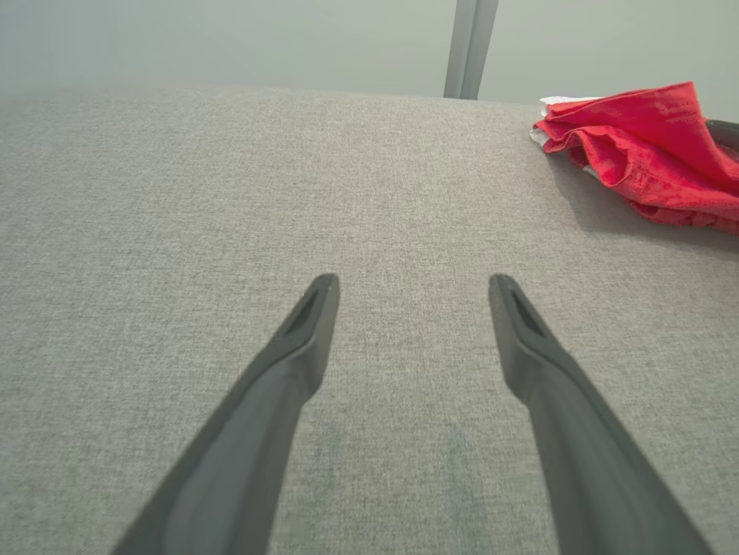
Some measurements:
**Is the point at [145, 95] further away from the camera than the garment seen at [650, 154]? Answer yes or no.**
Yes.

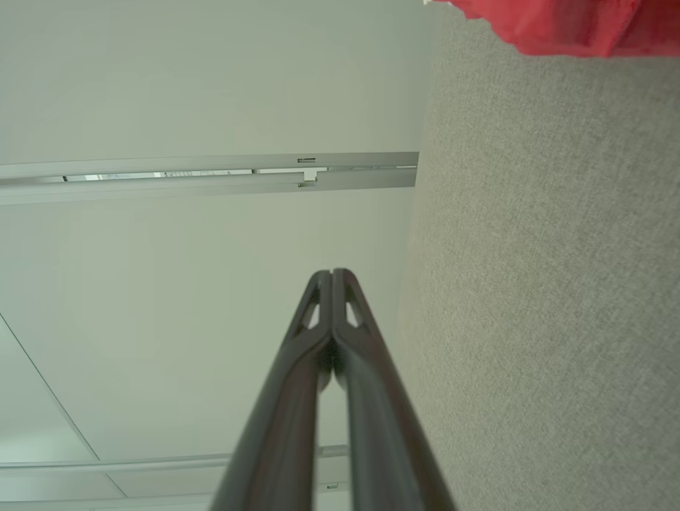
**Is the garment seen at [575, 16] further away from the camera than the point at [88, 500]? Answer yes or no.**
No.

